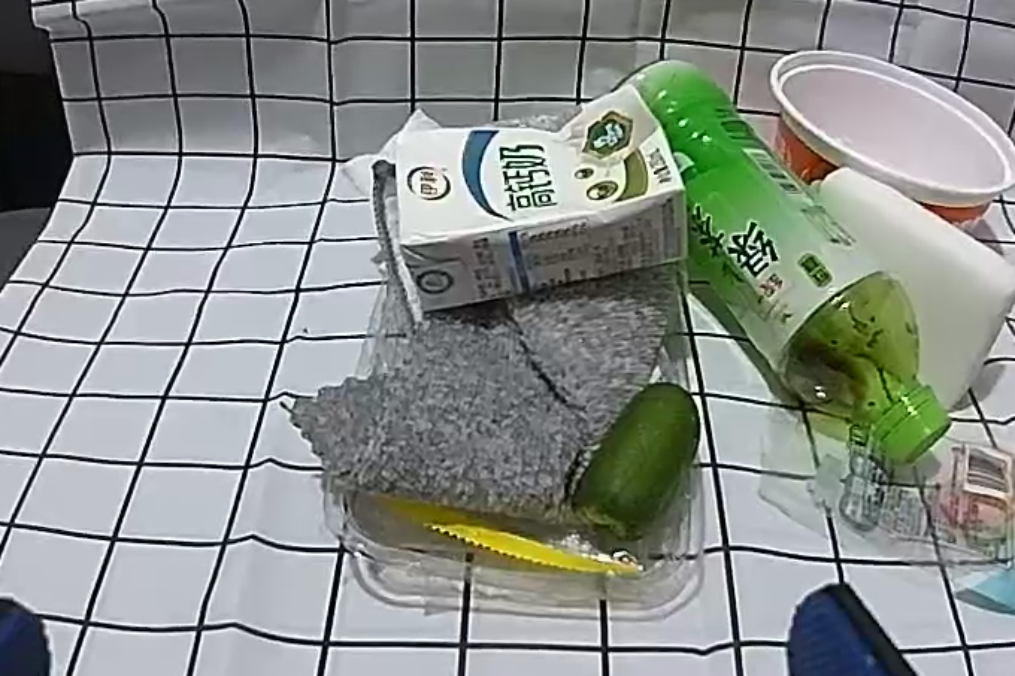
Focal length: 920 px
Sliding the camera sideways to get the grid cloth seen at (151,394) out of the shot quickest, which way should it move, left or right? right
If this image loads line by line from the bottom up, which of the grey rag or the green bottle seen at (778,260) appears on screen first? the grey rag
A person stands opposite the camera, facing it. Is 'reach left from the green bottle seen at (778,260)' the right advice for getting the grey rag? no
Cutting the photo along a vertical line between the grey rag and the green bottle seen at (778,260), which half, left or right, would the green bottle seen at (778,260) end up in? right
Does dragging the grid cloth seen at (151,394) rightward take it away from the middle of the image? no
Rotate the picture 90 degrees clockwise: which edge, bottom or top, is the red-and-white bowl seen at (897,141) now closer to? bottom
